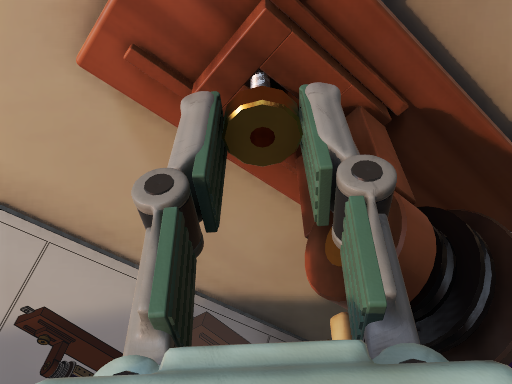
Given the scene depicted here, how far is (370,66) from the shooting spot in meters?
0.173

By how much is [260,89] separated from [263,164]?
0.089 feet

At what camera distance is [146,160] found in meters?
0.236

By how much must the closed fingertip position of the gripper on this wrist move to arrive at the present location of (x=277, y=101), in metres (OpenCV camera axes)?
(0.005, -0.012, -0.005)

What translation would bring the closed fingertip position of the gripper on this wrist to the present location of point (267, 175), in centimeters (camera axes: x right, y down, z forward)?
(0.4, 0.8, 8.0)

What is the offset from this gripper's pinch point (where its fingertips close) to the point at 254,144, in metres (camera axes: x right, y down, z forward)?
(-0.003, 0.000, 0.005)

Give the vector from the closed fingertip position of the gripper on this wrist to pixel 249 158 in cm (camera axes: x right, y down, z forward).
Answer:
(-0.5, 0.5, 0.9)

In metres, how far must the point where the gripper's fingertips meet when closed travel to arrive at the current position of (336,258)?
0.047

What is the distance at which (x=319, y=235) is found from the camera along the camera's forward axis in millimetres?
151

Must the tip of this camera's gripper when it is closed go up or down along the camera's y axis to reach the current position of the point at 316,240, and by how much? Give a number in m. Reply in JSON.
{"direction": "down", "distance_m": 0.035}

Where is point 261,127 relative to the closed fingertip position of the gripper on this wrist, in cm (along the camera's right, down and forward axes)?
(0.0, -0.7, 1.4)

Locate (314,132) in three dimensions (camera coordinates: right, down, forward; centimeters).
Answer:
(1.7, -1.7, 11.7)

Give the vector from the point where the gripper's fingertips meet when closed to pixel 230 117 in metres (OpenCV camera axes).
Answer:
(-0.011, -0.008, -0.003)

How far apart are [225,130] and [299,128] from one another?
0.98 inches

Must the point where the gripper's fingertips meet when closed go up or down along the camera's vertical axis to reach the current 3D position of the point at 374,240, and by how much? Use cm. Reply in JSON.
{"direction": "down", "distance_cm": 2.7}

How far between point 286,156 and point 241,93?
0.089ft

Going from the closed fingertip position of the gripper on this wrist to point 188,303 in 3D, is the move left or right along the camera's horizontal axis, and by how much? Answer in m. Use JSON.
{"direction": "left", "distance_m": 0.018}

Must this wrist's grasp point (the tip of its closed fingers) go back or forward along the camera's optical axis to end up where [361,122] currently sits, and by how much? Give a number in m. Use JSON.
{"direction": "forward", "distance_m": 0.029}

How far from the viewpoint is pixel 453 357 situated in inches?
5.60

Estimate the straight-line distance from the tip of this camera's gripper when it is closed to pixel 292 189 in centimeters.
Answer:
9.1
